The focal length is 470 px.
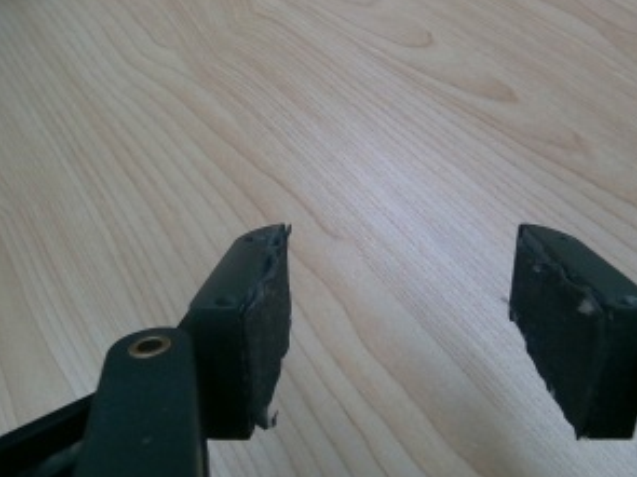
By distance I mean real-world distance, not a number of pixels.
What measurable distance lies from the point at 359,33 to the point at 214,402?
207 millimetres

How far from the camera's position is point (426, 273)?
6.64 inches

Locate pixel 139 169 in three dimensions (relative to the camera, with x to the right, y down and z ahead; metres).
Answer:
(-0.084, -0.033, 0.229)

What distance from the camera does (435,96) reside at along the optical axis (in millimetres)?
200

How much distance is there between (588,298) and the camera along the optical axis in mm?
69

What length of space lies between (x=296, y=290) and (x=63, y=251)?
11.3cm

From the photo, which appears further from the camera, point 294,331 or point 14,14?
point 14,14

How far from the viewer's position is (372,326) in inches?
6.54

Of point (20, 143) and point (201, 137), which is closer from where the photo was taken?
point (201, 137)

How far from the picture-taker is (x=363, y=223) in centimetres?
18.4

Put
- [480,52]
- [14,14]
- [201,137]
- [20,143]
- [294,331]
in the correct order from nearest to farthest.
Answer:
[294,331] → [480,52] → [201,137] → [20,143] → [14,14]

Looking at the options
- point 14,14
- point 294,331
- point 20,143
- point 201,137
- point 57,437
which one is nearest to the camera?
point 57,437

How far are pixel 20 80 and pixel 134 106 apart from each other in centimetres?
8.7

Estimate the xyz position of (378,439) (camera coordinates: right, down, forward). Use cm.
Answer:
(2.0, 6.5, 15.1)

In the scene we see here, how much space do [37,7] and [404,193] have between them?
27.8 cm

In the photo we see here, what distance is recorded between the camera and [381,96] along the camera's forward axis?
0.683 ft

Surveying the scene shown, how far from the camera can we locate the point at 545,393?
5.56 inches

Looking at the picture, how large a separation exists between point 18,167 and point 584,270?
26.8 centimetres

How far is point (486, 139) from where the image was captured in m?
0.18

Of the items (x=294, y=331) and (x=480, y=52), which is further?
(x=480, y=52)

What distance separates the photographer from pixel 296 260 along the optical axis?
186mm

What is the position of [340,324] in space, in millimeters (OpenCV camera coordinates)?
(8, 31, 170)

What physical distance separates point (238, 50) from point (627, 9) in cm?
18.4
